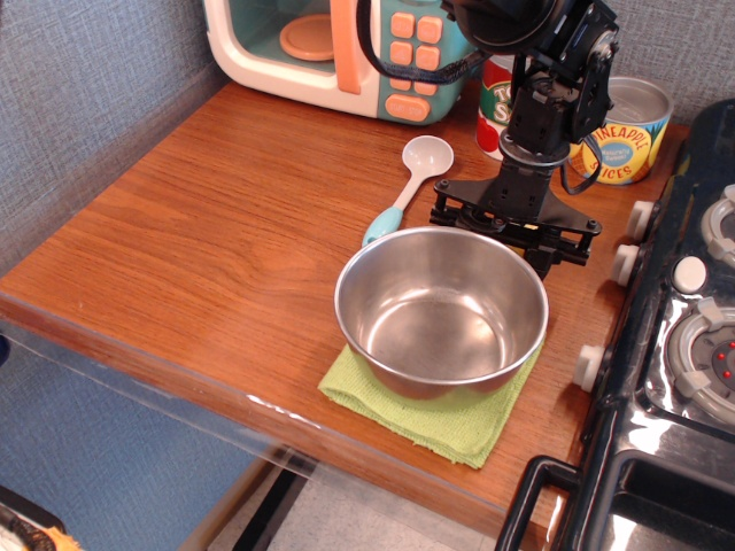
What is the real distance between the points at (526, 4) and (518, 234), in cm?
18.5
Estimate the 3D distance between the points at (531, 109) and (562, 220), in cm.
7.9
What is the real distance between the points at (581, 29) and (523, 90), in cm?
5.9
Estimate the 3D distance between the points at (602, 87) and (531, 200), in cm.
7.5
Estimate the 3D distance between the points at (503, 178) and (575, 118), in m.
0.057
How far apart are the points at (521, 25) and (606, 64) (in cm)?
9.3
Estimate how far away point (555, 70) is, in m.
0.321
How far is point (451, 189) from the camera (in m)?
0.432
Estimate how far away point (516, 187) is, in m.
0.406
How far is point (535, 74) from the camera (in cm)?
39.1
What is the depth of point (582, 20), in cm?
31.4
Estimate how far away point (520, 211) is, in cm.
41.6
